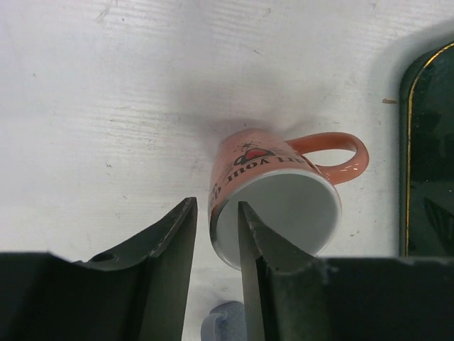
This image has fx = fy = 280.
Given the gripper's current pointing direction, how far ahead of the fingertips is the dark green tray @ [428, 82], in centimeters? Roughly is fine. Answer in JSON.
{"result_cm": 10}
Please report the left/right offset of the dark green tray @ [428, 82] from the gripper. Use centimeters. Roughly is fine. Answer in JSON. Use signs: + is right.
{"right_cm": 15}
